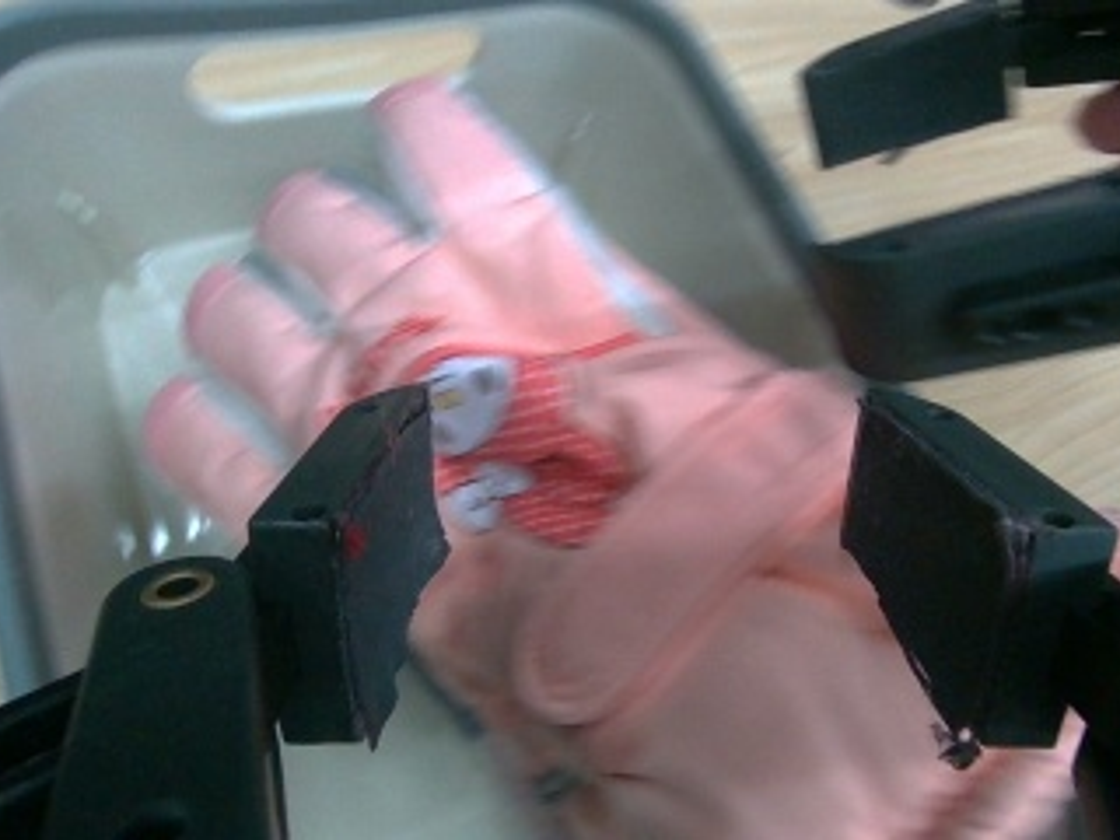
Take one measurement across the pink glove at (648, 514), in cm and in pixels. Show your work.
Actual size ≈ 9.1 cm
Edge pixels: (449, 681), (817, 374)
Size in pixels = √((817 - 449)² + (681 - 374)²) = 479 px
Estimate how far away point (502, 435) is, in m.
0.134
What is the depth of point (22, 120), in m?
0.185
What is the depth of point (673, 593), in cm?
13.0
